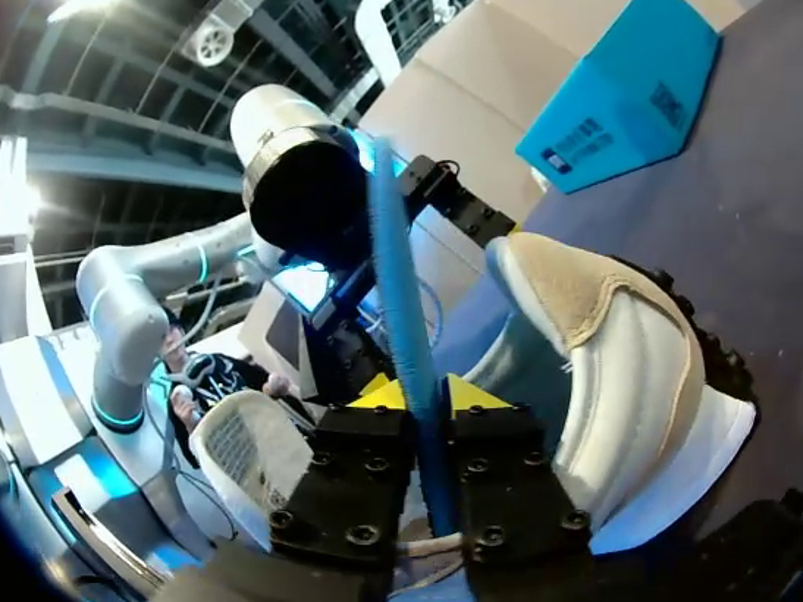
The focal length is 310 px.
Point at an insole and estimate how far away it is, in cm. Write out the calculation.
Pixel: (400, 287)
Edge pixels: (390, 343), (426, 335)
Apparent span = sqrt((426 - 390)**2 + (343 - 335)**2) = 37 px
Actual span ~ 1.2 cm
Depth = focal length * actual span / apparent span = 310 * 1.2 / 37 = 10.1 cm
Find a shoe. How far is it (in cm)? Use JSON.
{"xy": [617, 351], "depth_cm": 8.1}
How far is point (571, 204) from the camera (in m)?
0.508
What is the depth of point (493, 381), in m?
0.138
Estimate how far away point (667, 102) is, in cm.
22.4
